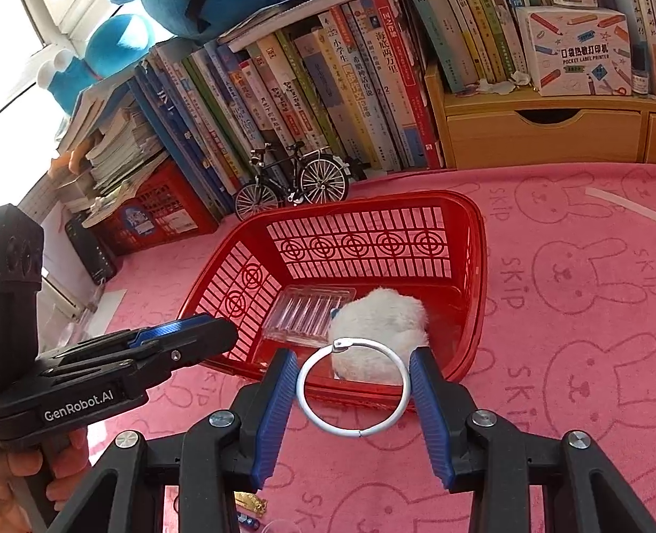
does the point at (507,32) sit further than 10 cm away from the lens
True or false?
True.

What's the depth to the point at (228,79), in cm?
35.8 cm.

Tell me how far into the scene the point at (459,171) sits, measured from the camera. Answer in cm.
34.4 cm.

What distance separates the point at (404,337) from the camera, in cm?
21.2 cm.

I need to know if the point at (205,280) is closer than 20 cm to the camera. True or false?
False.

